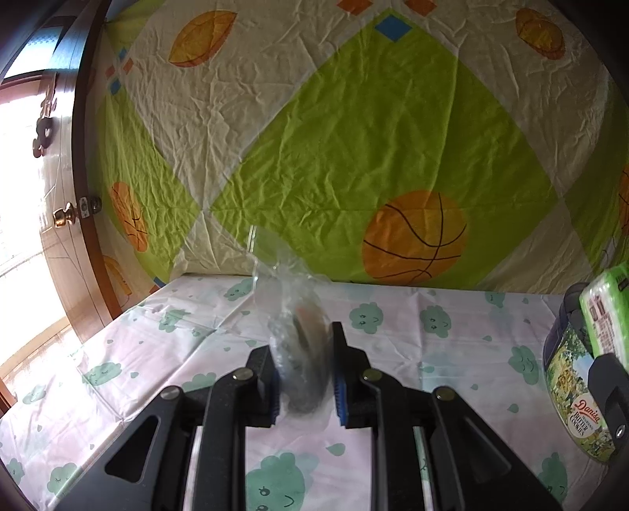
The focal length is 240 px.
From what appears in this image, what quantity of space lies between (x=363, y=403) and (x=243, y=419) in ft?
0.132

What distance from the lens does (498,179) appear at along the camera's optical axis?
21.6cm

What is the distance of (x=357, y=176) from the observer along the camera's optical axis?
0.895ft

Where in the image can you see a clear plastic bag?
(298, 334)

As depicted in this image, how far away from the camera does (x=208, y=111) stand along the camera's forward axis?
281 mm

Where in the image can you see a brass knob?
(65,216)

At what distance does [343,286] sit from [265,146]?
23.2 cm

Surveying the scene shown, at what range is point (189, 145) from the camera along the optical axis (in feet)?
1.022

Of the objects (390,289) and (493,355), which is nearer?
(493,355)

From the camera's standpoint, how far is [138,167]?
0.354 m

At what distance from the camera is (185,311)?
33.8cm

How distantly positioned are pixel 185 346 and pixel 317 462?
0.209m

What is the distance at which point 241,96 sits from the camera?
0.261 metres

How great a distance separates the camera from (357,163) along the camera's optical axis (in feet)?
0.871

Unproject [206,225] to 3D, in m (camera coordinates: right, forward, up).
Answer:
(-0.167, 0.369, 0.071)

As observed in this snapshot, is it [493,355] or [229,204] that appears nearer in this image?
[493,355]

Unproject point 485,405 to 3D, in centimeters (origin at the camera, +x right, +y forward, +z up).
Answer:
(15.8, 14.3, -12.1)

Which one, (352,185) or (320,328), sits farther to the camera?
(352,185)

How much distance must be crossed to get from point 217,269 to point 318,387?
383 millimetres
